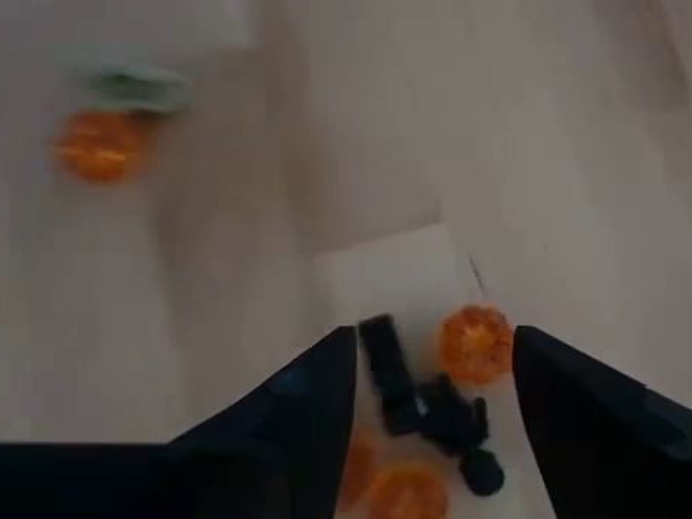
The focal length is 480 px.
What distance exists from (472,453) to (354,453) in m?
0.034

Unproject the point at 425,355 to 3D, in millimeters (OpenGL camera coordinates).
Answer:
(25, -30, -145)

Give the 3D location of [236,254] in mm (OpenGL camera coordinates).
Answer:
(-35, 2, -157)

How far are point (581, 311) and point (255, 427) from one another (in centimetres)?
11.7

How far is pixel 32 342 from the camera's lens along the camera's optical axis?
15.9cm

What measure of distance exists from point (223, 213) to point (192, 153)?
0.024 meters

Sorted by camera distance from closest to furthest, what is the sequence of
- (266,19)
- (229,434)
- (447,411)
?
(229,434), (447,411), (266,19)

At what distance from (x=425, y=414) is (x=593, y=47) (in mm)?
135

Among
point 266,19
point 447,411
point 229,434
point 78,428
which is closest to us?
point 229,434

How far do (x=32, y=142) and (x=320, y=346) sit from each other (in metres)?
0.141

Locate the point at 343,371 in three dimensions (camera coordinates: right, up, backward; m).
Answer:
(0.000, -0.021, -0.088)

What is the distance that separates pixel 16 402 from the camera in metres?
0.156

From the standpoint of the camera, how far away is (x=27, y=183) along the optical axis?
17.0 cm

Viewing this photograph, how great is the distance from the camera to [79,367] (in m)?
0.156

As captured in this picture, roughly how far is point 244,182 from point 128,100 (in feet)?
0.148

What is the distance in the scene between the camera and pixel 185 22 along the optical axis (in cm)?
17.5

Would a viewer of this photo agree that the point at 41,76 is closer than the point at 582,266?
No

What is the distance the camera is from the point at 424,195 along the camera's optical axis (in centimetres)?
15.5

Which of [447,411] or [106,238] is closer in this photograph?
[447,411]

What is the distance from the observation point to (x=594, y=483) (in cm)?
6.8

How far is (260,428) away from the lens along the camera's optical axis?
63mm

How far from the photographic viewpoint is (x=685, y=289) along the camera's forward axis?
0.141 metres
